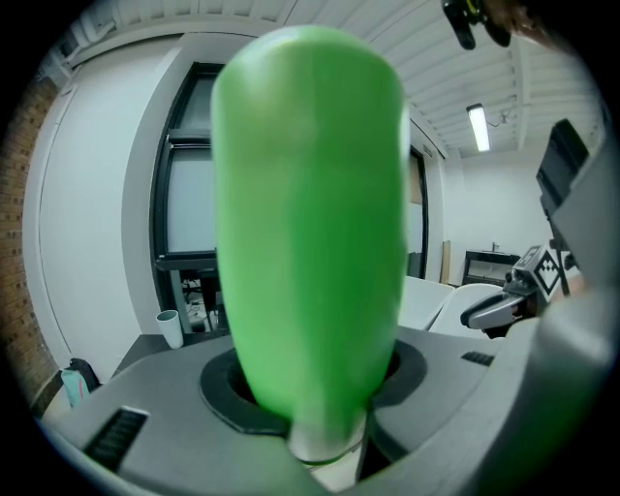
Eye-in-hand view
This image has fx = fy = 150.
the spot at pixel (208, 336) depth value - 17 inches
which nearer the spot at pixel (422, 143) or the spot at pixel (201, 146) - The spot at pixel (201, 146)
est. distance the spot at pixel (201, 146) to the spot at pixel (208, 336) - 43 inches
nearer item, the spot at pixel (415, 217) vs the spot at pixel (311, 300) - The spot at pixel (311, 300)
depth to the spot at pixel (440, 176) - 76 inches
